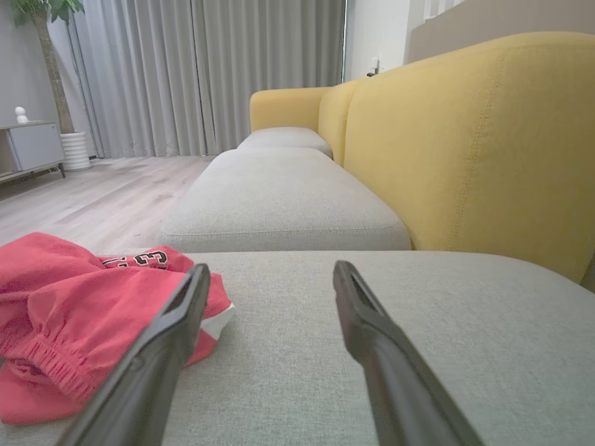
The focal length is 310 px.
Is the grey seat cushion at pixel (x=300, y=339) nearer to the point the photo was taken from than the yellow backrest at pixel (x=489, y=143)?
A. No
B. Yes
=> B. Yes
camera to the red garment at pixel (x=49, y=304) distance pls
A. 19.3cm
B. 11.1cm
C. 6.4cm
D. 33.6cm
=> A. 19.3cm
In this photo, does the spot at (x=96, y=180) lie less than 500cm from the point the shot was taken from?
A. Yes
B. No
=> A. Yes
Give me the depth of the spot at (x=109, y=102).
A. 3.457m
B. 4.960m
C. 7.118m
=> A. 3.457m
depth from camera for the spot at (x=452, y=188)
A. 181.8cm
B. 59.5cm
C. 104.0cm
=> B. 59.5cm
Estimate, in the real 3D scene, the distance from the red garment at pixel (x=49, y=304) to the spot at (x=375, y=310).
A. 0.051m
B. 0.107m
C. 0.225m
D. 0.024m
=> C. 0.225m
